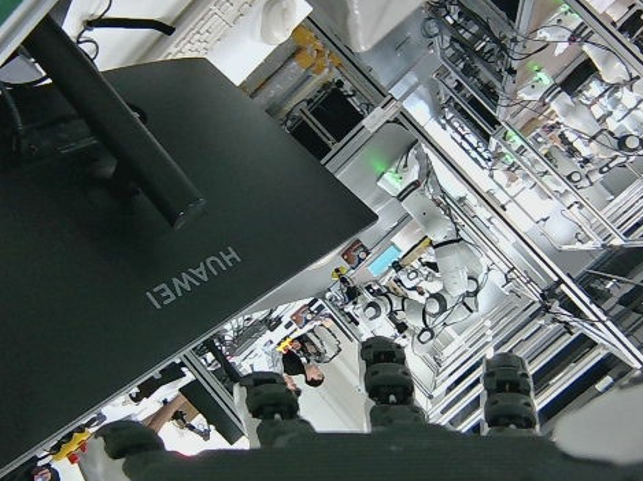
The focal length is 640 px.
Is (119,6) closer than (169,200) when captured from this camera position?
No

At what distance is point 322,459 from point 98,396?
40.8cm

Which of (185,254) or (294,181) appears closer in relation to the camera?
(185,254)

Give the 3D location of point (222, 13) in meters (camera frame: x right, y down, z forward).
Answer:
(-0.137, -0.316, 0.894)

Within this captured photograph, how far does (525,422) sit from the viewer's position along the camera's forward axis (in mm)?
214

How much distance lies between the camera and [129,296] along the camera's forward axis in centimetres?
54.4

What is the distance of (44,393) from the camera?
18.22 inches

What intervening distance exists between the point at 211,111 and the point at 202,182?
12.3 cm

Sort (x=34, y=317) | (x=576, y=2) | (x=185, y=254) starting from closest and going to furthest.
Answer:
(x=34, y=317), (x=185, y=254), (x=576, y=2)

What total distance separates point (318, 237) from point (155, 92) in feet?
0.823

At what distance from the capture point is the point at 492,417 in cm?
23.0

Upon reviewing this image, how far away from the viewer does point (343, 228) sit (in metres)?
0.704

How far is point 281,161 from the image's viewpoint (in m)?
0.736

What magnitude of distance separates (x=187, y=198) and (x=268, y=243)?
129 mm

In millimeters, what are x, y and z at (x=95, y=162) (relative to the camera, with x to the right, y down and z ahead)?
(-219, -76, 623)

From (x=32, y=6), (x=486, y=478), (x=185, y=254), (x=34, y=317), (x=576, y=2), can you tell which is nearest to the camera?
(x=486, y=478)

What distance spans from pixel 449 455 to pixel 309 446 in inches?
1.01

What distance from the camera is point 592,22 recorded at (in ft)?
6.071

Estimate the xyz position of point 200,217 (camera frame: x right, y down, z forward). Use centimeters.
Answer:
(-11.9, -2.3, 63.1)

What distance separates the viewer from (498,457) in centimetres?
11.2

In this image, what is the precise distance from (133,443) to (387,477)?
0.411 ft

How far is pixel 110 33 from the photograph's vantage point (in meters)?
0.771

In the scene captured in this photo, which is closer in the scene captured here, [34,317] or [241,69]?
[34,317]
